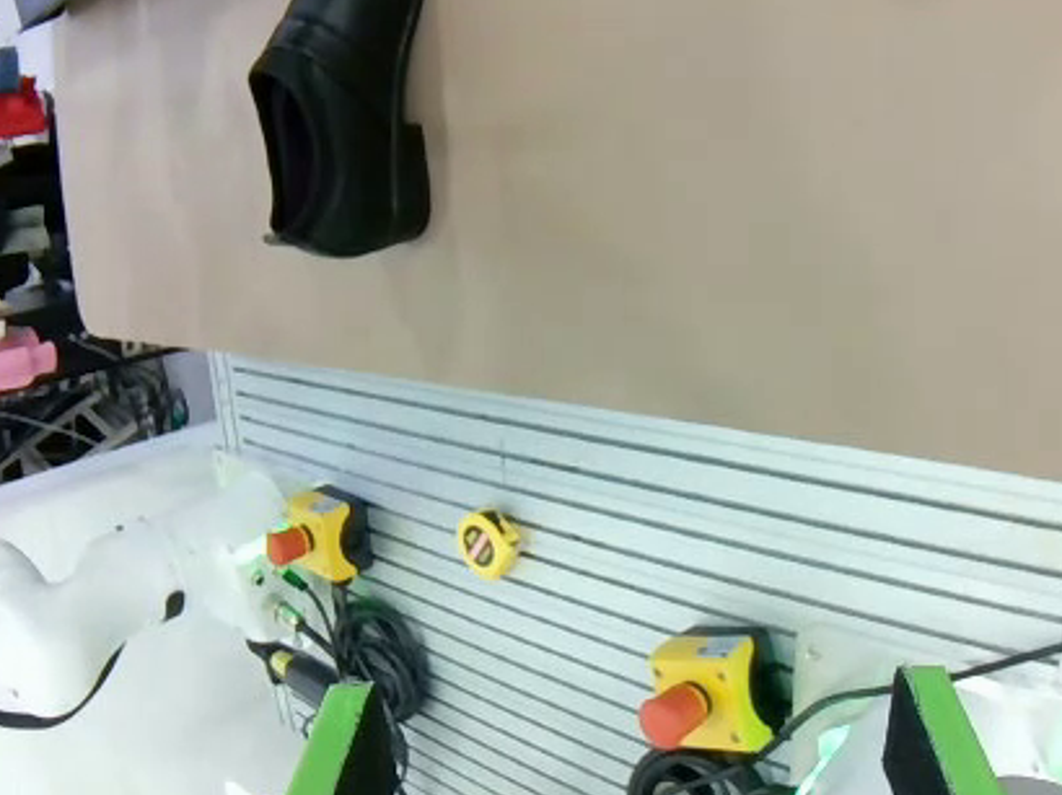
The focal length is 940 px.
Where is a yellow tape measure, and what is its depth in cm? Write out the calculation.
Position in the image: (488, 539)
Opposite edges: (488, 511), (488, 578)
Span in the image = 578 - 511 = 67 px
Actual span ≈ 6.1 cm
Distance from the camera = focal length * actual span / span in the image = 940 * 6.1 / 67 = 85.6 cm
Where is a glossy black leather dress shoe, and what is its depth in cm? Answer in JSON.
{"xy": [327, 78], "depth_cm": 49.3}
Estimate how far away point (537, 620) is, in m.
0.840
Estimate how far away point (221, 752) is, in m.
2.106
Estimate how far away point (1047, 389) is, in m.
0.378
